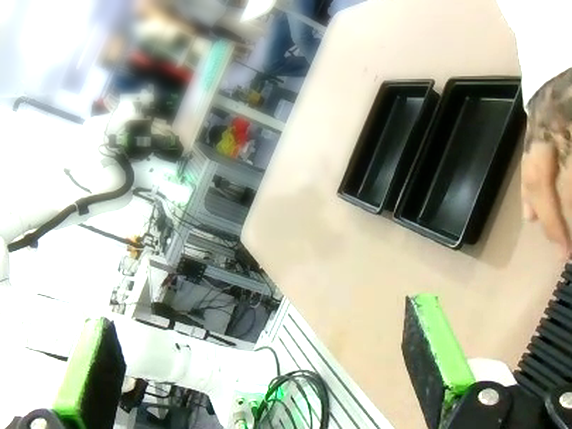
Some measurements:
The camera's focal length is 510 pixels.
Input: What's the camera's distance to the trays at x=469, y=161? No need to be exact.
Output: 55 cm.
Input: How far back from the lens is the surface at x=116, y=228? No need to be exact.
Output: 326 cm.
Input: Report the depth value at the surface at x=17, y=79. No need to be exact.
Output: 463 cm.
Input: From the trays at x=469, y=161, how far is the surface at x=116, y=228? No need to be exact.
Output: 303 cm.
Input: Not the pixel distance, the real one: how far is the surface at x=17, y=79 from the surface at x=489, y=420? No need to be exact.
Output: 552 cm.
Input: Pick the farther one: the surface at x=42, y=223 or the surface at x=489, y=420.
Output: The surface at x=42, y=223.
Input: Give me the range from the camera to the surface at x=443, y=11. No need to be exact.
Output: 71 cm.
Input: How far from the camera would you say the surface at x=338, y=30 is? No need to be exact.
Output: 109 cm.
